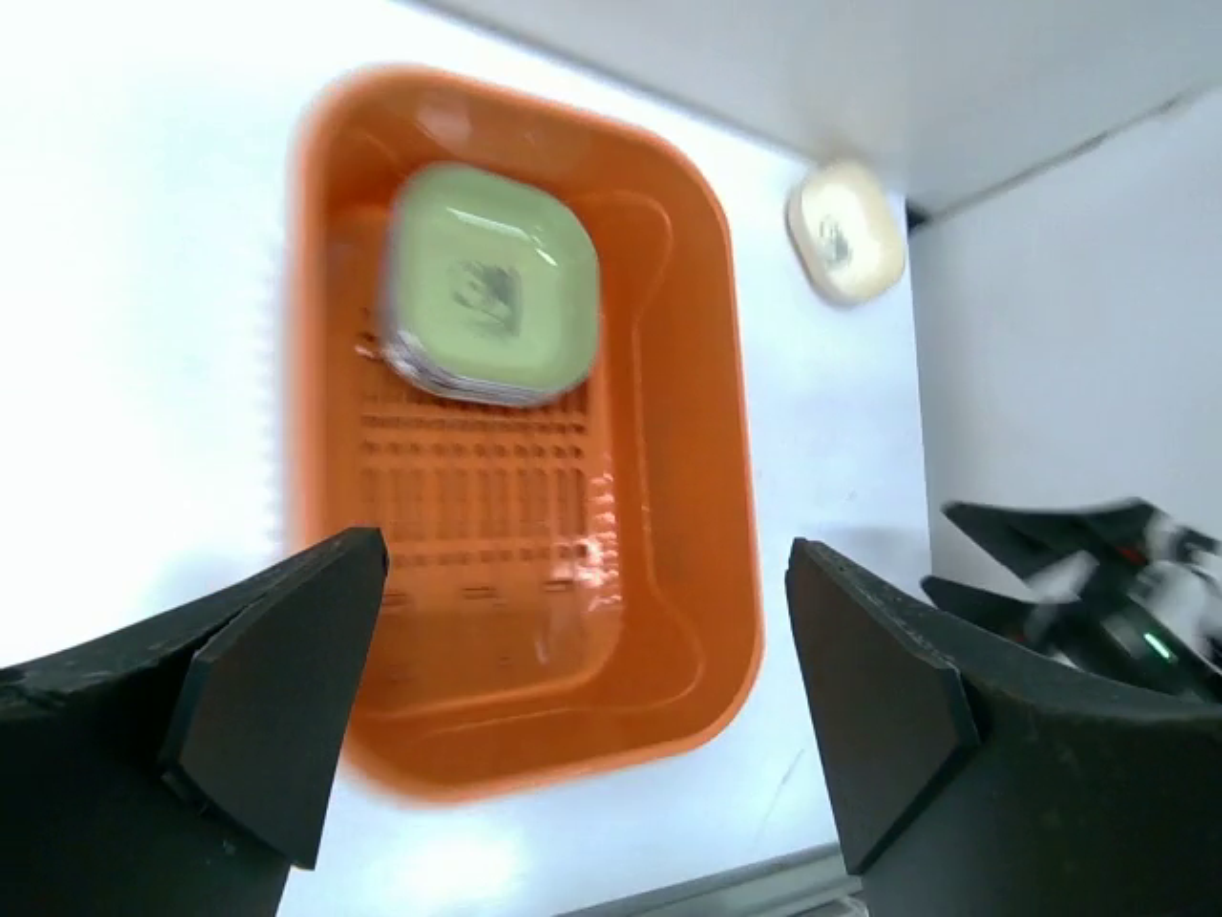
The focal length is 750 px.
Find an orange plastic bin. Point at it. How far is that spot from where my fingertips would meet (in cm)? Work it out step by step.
Where the fingertips would meet: at (580, 549), depth ≈ 14.9 cm
Orange plastic bin: at (569, 619), depth ≈ 57.4 cm
Ahead = object depth - fingertip depth = 57.4 - 14.9 = 42.5 cm
Right of the fingertips ≈ -2.5 cm
Down from the fingertips ≈ 10.1 cm
Total distance = √(ahead² + right² + down²) = √(42.5² + (-2.5)² + 10.1²) = 43.8 cm
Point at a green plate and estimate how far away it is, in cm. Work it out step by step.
Pixel: (493, 262)
Edges: (484, 392), (504, 179)
Size in the image = √((504 - 484)² + (392 - 179)²) = 214 px
Actual size ≈ 15.0 cm
Distance from the camera = focal length · actual size / size in the image = 750 · 15.0 / 214 = 52.6 cm
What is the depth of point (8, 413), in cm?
42.4
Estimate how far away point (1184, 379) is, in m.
0.68
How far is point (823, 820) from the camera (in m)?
0.71
